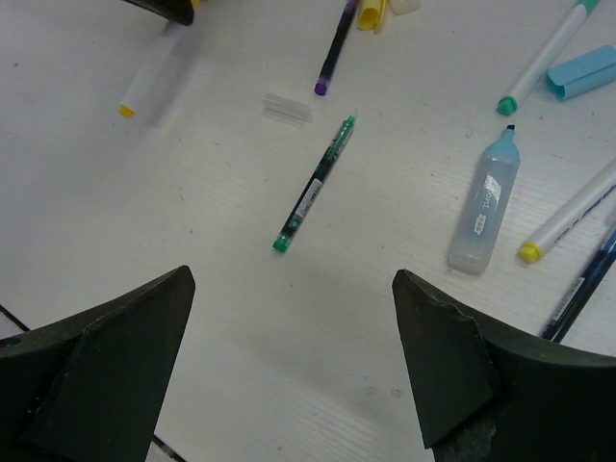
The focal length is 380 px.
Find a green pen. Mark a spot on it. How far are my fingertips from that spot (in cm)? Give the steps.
Where the fingertips would meet: pixel (292, 278), depth: about 14.9 cm
Green pen: pixel (304, 202), depth: about 27.2 cm
Forward = object depth - fingertip depth = 27.2 - 14.9 = 12.3 cm
Right of the fingertips: about 0.4 cm
Down from the fingertips: about -4.1 cm
Straight-line distance = sqrt(forward^2 + right^2 + down^2) = sqrt(12.3^2 + 0.4^2 + (-4.1)^2) = 13.0 cm
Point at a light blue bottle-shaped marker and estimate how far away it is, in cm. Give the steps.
Pixel: (474, 243)
Edge pixels: (470, 192), (506, 204)
Apparent size = sqrt((506 - 470)^2 + (204 - 192)^2) = 38 px
True size: about 2.3 cm
Distance from the camera = focal length * true size / apparent size = 380 * 2.3 / 38 = 23.0 cm
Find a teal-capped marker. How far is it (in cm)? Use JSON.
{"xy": [535, 71], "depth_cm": 26.2}
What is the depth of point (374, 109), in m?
0.289
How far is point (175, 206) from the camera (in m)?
0.311
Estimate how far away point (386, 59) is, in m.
0.300
